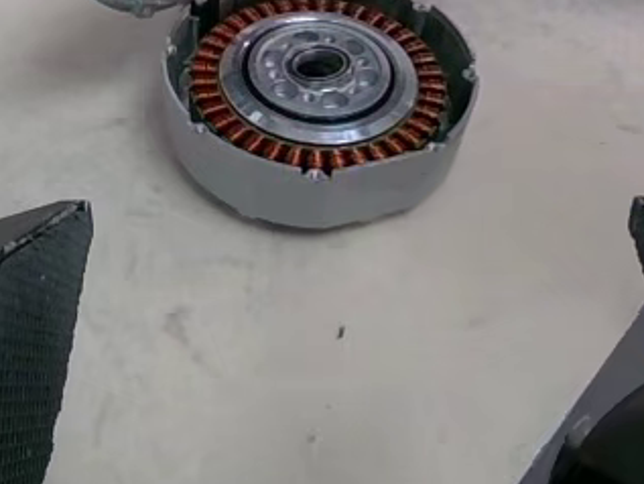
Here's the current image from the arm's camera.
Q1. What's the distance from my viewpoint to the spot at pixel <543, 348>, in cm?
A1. 21.3cm, roughly.

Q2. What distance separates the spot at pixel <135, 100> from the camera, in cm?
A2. About 25.5cm.

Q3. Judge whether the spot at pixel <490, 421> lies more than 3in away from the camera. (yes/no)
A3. Yes.

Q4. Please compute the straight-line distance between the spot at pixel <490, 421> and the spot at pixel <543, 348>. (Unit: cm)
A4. The distance is about 2.6cm.

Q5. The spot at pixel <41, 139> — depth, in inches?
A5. 9.5in or so.

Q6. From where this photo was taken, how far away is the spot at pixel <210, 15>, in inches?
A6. Looks like 9.5in.

